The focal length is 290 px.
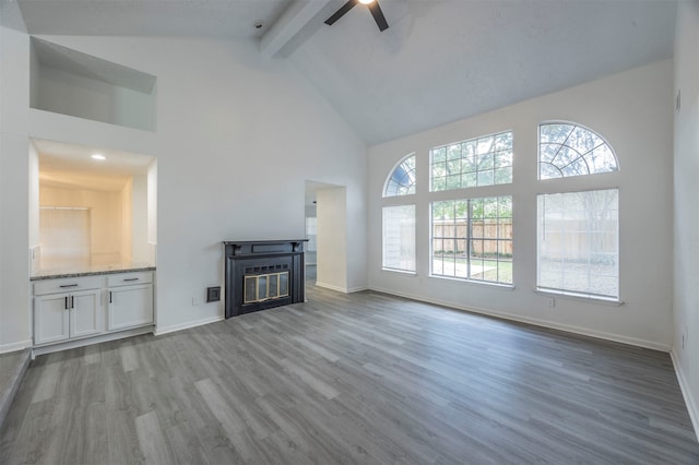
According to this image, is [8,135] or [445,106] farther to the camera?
[445,106]

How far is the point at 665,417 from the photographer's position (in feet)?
6.77

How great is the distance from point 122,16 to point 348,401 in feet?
14.7

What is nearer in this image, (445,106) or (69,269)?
(69,269)

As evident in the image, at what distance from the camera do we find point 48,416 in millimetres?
2064

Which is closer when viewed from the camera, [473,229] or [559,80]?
[559,80]

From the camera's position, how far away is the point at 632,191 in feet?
10.9

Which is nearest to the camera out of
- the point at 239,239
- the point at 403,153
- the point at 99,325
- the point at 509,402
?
the point at 509,402

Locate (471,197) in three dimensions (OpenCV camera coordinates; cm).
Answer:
(199, -58, 471)

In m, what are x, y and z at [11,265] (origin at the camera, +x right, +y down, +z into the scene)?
(-3.38, 0.33, 2.88)

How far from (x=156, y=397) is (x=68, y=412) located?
0.56 meters

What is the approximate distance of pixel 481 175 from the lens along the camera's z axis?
4656 millimetres

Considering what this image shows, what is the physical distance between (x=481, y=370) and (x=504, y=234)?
7.76 feet

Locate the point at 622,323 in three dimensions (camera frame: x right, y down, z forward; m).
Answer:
(3.20, 1.07, 3.39)

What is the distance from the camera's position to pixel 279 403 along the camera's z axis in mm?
2236

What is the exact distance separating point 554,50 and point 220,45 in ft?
14.6

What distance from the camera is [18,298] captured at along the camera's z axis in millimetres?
2908

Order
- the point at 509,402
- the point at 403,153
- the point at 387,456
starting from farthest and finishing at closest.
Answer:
1. the point at 403,153
2. the point at 509,402
3. the point at 387,456

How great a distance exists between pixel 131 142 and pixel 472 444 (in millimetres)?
4541

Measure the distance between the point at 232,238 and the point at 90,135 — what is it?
201cm

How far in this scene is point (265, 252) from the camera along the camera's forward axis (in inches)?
186

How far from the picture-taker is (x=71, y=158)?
3660 mm

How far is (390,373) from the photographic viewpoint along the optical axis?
267 centimetres
